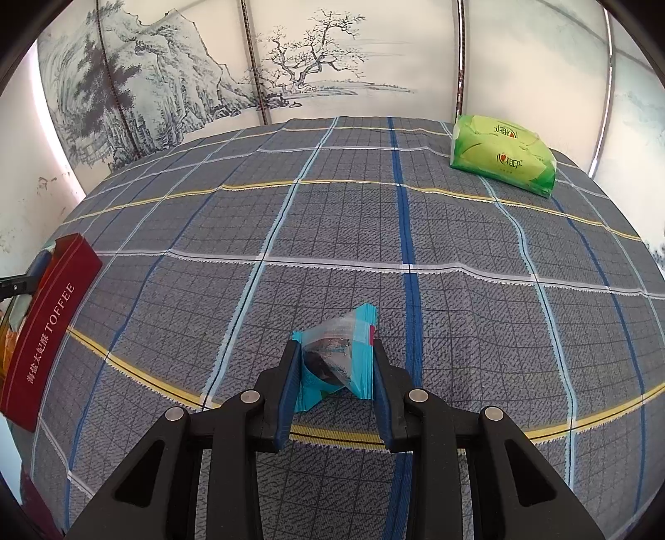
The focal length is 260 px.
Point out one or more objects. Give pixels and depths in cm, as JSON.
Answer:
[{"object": "green tissue pack", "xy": [503, 158], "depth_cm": 21.3}]

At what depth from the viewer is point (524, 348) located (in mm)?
116

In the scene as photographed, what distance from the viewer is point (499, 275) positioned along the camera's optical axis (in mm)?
153

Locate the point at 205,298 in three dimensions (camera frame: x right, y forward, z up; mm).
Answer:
(-90, 164, -12)

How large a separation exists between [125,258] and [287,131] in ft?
1.116

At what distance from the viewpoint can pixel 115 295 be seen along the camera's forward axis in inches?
6.96

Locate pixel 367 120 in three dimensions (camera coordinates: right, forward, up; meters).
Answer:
(0.064, 0.410, 0.304)

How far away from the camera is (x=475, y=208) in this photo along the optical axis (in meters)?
0.204

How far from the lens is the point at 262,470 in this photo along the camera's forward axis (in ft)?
0.304

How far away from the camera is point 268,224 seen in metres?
0.210

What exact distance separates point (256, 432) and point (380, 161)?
11.46 inches

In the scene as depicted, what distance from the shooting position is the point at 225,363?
0.131 m

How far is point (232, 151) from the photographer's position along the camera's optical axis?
1.193 feet

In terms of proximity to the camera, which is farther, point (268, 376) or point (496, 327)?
point (496, 327)

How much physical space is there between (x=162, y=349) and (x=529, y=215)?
0.335 metres

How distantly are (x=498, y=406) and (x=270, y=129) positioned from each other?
533 mm

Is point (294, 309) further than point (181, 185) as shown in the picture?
No

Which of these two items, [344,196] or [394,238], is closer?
[394,238]
